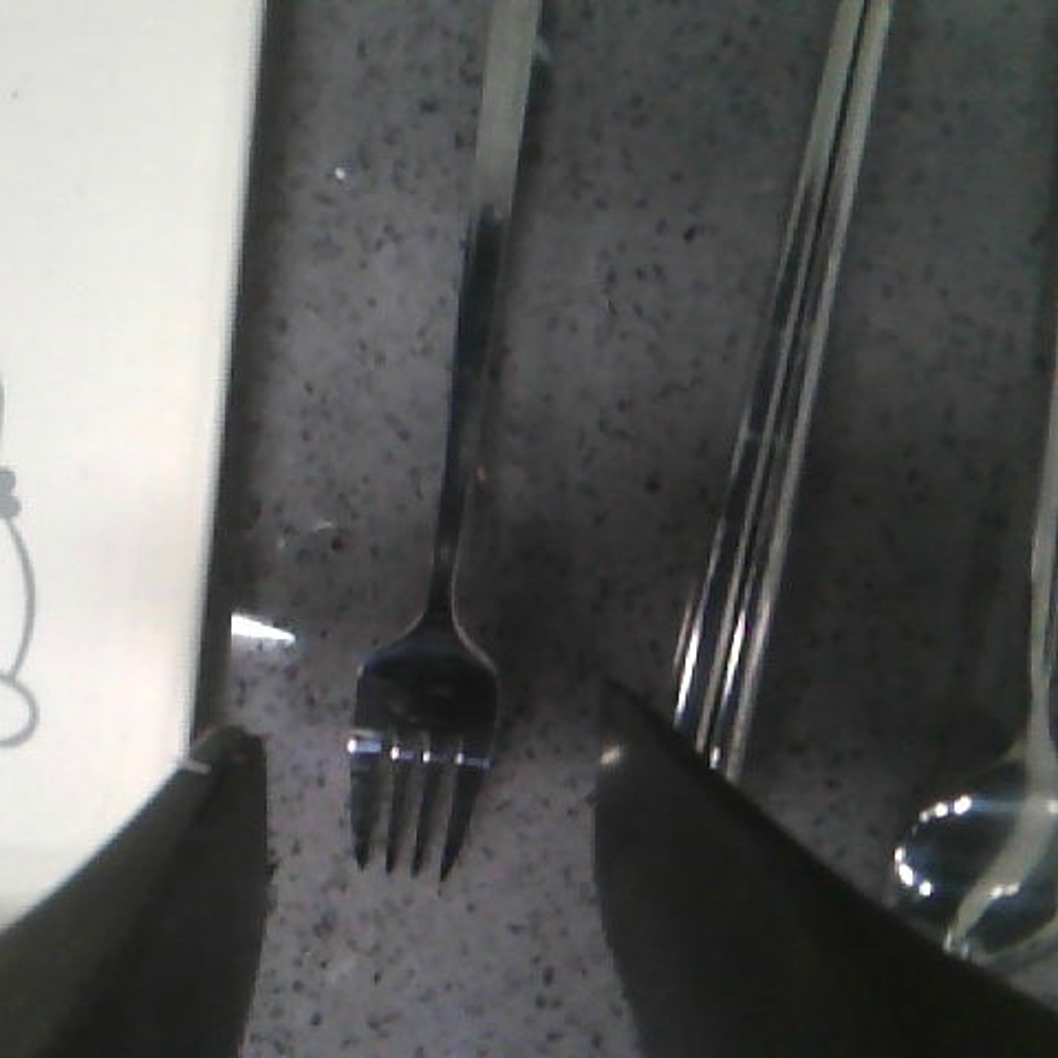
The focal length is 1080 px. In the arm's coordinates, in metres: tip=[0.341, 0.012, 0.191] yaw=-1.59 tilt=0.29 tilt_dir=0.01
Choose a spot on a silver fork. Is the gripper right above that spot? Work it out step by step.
Silver fork: pixel (426, 695)
Going straight down, the gripper lands at: (442, 659)
Gap right in the picture ≈ -0.003 m
Gap up in the picture ≈ -0.006 m
Picture right, in the arm's axes = (cos(yaw), sin(yaw)) = (cos(-1.59), sin(-1.59)) = (-0.019, -1.000)
Picture up, in the arm's axes = (-sin(yaw), cos(yaw)) = (1.000, -0.019)
Move = gap right × picture right + gap up × picture up = -0.003 × (-0.019, -1.000) + (-0.006) × (1.000, -0.019) = (-0.006, 0.003) m
New position = tip + move = (0.341, 0.012) + (-0.006, 0.003) = (0.335, 0.015) m
Distance to move = √((-0.006)² + 0.003²) = 0.007 m
Lined up (within 0.02 m)? 0.007 < 0.02, so yes
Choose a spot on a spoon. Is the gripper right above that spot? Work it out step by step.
Spoon: pixel (999, 865)
Going straight down, the gripper lands at: (442, 659)
Gap right in the picture ≈ 0.098 m
Gap up in the picture ≈ -0.038 m
Picture right, in the arm's axes = (cos(yaw), sin(yaw)) = (cos(-1.59), sin(-1.59)) = (-0.019, -1.000)
Picture up, in the arm's axes = (-sin(yaw), cos(yaw)) = (1.000, -0.019)
Move = gap right × picture right + gap up × picture up = 0.098 × (-0.019, -1.000) + (-0.038) × (1.000, -0.019) = (-0.040, -0.097) m
New position = tip + move = (0.341, 0.012) + (-0.040, -0.097) = (0.301, -0.085) m
Distance to move = √((-0.040)² + (-0.097)²) = 0.105 m
Lined up (within 0.02 m)? 0.105 ≥ 0.02, so no
